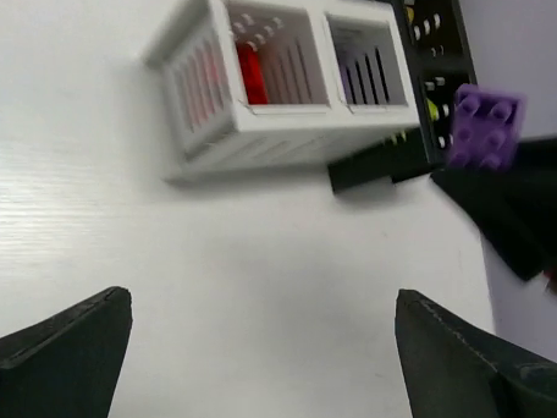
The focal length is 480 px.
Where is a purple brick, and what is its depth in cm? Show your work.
Location: (489, 115)
Endpoints: (481, 166), (491, 91)
Apparent size = √((491 - 481)² + (166 - 91)²) = 76 px
Real size ≈ 3.9 cm
Depth = focal length × real size / apparent size = 480 × 3.9 / 76 = 24.6 cm
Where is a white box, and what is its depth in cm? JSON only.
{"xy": [329, 51], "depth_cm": 36.5}
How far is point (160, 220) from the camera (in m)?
0.411
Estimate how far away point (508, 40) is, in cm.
68.2
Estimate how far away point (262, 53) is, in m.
0.406
